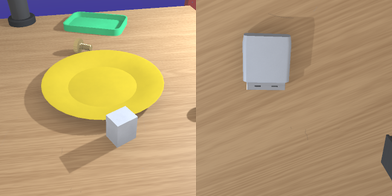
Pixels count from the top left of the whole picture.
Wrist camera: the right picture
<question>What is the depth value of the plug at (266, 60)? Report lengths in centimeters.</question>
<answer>Around 20.8 centimeters</answer>
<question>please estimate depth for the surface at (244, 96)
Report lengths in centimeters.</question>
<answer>Around 23.2 centimeters</answer>
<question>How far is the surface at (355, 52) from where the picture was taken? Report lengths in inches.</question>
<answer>Around 8.9 inches</answer>
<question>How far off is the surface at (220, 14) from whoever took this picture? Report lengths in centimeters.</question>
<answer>Around 19.9 centimeters</answer>
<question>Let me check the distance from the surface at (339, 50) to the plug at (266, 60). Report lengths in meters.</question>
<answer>Around 0.064 meters</answer>
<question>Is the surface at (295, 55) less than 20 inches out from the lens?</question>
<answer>Yes</answer>
